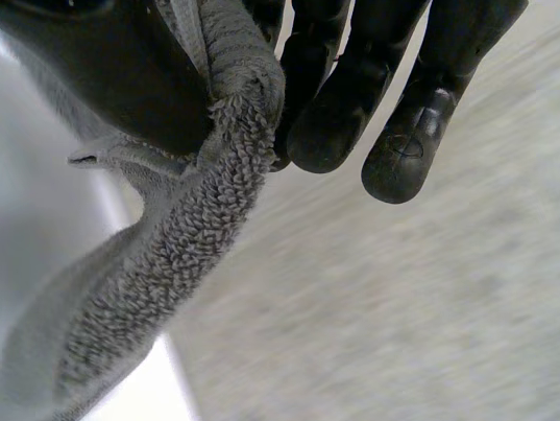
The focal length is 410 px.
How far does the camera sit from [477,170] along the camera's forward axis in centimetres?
49.9

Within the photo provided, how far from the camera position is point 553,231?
18.00 inches

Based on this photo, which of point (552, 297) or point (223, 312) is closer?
point (552, 297)

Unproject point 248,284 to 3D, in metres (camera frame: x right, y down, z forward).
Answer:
(-0.043, 0.100, 0.558)

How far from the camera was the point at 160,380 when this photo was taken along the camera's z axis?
1.688 feet

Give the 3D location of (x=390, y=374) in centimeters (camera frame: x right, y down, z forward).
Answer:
(12.6, 18.6, 47.4)

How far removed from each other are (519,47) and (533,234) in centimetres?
23.9

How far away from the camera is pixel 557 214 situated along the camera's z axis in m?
0.46

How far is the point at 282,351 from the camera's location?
1.710 feet

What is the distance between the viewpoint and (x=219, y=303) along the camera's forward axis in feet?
1.85

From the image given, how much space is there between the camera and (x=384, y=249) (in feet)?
1.68

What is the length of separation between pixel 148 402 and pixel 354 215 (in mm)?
335

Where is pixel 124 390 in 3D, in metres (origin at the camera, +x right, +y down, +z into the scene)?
(-0.173, 0.199, 0.451)

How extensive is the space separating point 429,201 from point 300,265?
179 millimetres

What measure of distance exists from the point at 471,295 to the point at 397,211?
0.414 feet

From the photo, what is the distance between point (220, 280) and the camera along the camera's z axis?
1.881 feet

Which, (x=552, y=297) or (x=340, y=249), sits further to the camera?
(x=340, y=249)

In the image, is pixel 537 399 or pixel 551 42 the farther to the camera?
pixel 551 42

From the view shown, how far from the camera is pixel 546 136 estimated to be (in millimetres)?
484

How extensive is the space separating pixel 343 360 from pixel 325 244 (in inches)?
5.59

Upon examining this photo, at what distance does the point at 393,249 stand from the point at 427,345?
11.5 centimetres
